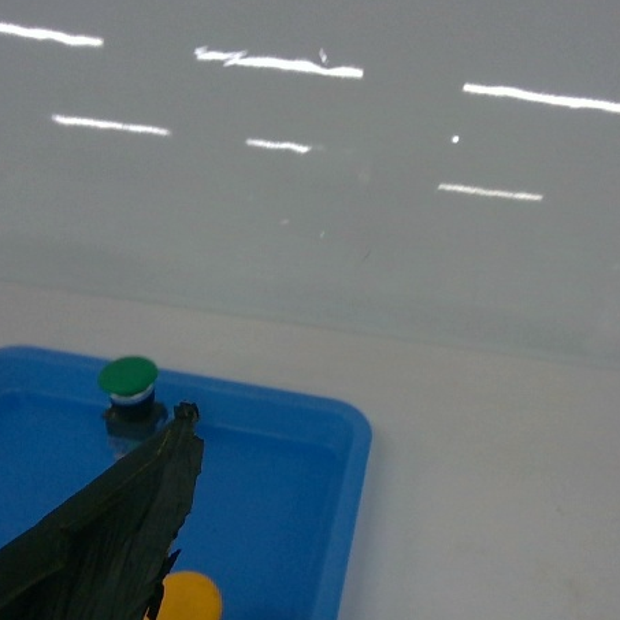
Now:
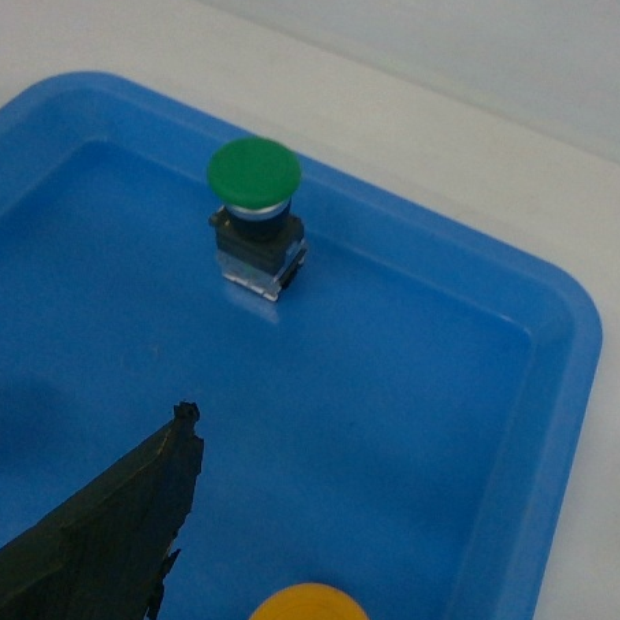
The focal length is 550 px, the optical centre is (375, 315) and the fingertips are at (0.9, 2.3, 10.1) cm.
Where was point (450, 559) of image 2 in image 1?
[289, 601]
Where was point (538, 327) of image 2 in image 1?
[334, 442]
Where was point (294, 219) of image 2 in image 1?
[159, 404]
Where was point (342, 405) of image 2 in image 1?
[207, 520]
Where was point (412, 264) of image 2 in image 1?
[250, 423]
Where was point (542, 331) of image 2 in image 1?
[336, 444]
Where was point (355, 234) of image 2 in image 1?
[214, 414]
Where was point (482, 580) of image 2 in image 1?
[305, 599]
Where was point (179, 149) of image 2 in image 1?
[75, 383]
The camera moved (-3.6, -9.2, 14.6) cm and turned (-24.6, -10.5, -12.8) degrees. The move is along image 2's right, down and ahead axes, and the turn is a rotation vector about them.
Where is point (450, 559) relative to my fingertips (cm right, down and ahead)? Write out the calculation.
Match in image 1: (289, 601)
Lens distortion: small
Without the rotation = (289, 601) rotated by (24.6, 10.5, 12.8) degrees = (366, 330)
Shift in y = 330 - 559 = -229 px
Pixels from centre = 330 - 315 = 15 px
Depth = (focal length * move down - pixels from centre * move ahead) / shift = (550 * (-9.2) - 15 * 14.6) / (-229) = (-5060 - 219) / (-229) = -5279 / (-229) = 23.1 cm
Right of the camera = (x - centre x) * depth / focal length = (450 - 375) * 23.1 / 550 = 3.1 cm
Down from the camera = (y - centre y) * depth / focal length = (559 - 315) * 23.1 / 550 = 10.2 cm
From the fingertips = (right, down, depth) - fingertips = (3.1, 10.2, 23.1) - (0.9, 2.3, 10.1) = (2.2, 7.9, 13.0) cm
Between the fingers? no
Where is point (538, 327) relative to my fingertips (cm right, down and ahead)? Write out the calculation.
Match in image 1: (334, 442)
Lens distortion: small
Without the rotation = (334, 442) rotated by (24.6, 10.5, 12.8) degrees = (435, 203)
Shift in y = 203 - 327 = -124 px
Pixels from centre = 203 - 315 = -112 px
Depth = (focal length * move down - pixels from centre * move ahead) / shift = (550 * (-9.2) - (-112) * 14.6) / (-124) = (-5060 - (-1635.2)) / (-124) = -3424.8 / (-124) = 27.6 cm
Right of the camera = (x - centre x) * depth / focal length = (538 - 375) * 27.6 / 550 = 8.2 cm
Down from the camera = (y - centre y) * depth / focal length = (327 - 315) * 27.6 / 550 = 0.6 cm
From the fingertips = (right, down, depth) - fingertips = (8.2, 0.6, 27.6) - (0.9, 2.3, 10.1) = (7.3, -1.7, 17.5) cm
Between the fingers? no
